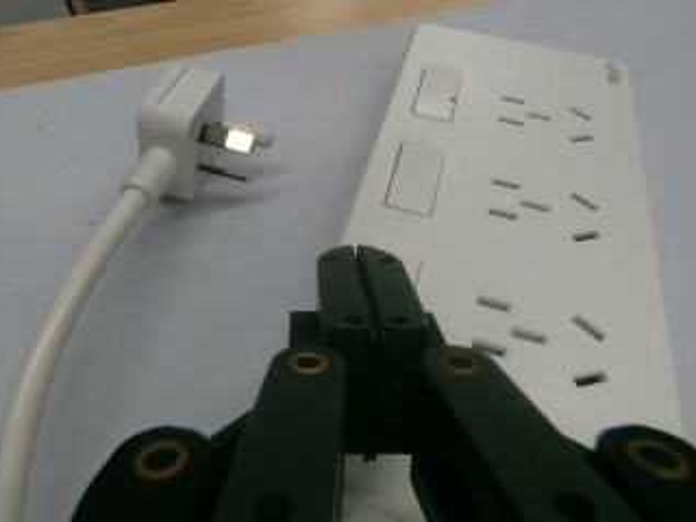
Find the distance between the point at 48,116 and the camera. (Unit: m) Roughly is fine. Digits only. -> 0.18
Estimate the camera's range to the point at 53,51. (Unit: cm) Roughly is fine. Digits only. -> 24
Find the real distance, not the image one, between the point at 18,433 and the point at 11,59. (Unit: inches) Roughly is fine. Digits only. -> 9
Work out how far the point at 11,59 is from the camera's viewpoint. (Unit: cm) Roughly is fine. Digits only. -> 23
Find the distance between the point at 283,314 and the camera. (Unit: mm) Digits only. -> 142
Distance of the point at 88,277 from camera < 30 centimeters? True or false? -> true
